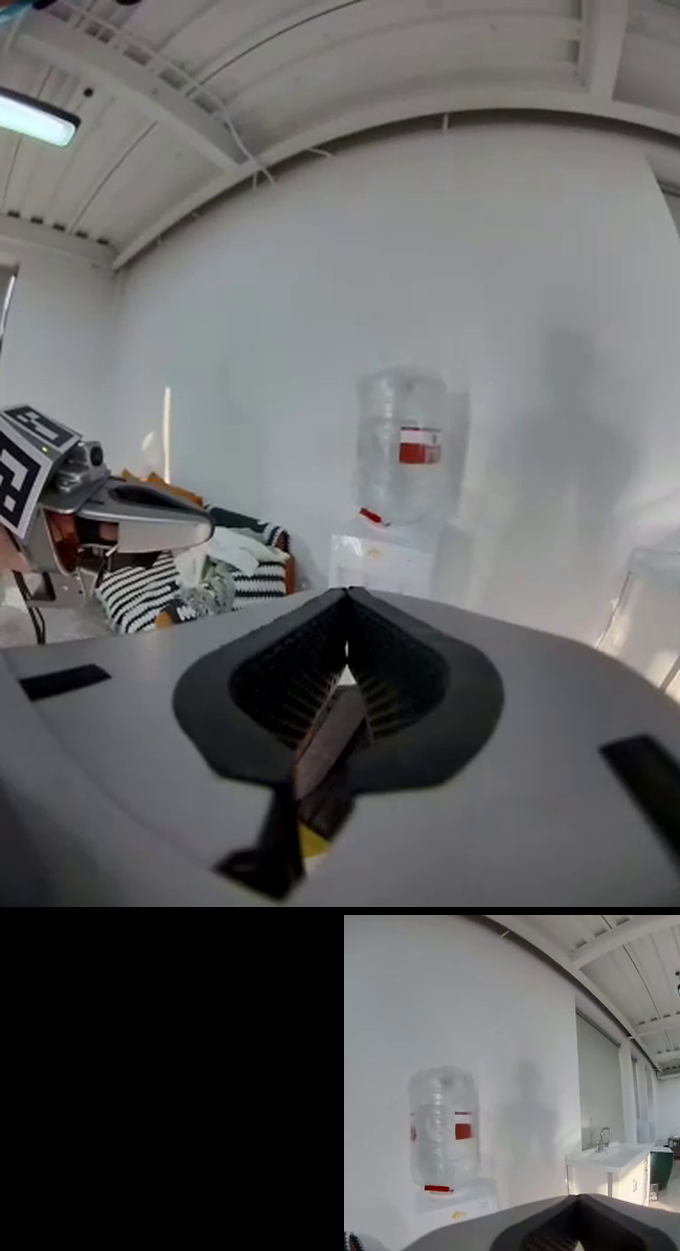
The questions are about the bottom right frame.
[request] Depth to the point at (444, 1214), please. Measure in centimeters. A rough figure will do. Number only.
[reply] 43
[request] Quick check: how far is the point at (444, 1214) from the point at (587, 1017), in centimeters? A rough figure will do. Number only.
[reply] 250
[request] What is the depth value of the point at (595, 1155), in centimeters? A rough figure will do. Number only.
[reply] 117
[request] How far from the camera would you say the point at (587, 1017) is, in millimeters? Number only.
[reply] 2076
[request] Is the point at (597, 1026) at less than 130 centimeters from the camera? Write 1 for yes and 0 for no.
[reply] 0
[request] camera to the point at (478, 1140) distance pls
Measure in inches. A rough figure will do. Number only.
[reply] 34
